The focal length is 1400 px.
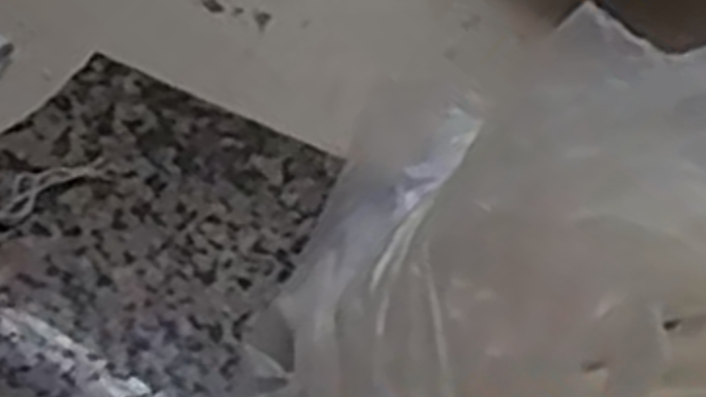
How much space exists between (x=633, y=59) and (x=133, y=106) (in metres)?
0.312

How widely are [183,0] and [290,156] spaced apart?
0.143 metres

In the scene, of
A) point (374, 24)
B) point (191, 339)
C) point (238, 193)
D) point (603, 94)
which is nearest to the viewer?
point (603, 94)

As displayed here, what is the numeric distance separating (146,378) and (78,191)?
0.118 metres

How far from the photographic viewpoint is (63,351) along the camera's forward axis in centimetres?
63.8

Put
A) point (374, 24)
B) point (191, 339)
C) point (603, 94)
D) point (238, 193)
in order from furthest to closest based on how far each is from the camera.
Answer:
point (374, 24) → point (238, 193) → point (191, 339) → point (603, 94)

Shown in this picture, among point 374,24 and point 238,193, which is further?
point 374,24

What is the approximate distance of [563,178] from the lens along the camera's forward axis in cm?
54.2

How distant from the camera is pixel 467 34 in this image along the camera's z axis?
85.3 centimetres

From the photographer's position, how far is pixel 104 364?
0.638 m

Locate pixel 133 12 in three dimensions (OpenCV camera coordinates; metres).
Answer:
(-0.129, -0.109, 0.821)

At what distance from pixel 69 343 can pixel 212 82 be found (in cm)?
21.2

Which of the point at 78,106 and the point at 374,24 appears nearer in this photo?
the point at 78,106

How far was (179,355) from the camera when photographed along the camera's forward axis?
25.59 inches

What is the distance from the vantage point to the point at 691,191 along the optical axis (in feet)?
1.818

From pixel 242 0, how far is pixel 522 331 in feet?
1.197

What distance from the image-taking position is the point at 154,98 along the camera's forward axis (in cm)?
75.8

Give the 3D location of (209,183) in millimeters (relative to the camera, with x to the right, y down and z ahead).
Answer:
(-75, -8, 724)

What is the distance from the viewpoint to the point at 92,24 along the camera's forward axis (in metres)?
0.806

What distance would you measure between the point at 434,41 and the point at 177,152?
0.195 meters

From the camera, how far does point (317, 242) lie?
67.5 cm

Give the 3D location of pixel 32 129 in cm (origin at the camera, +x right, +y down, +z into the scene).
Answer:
(-16.9, -3.7, 73.1)
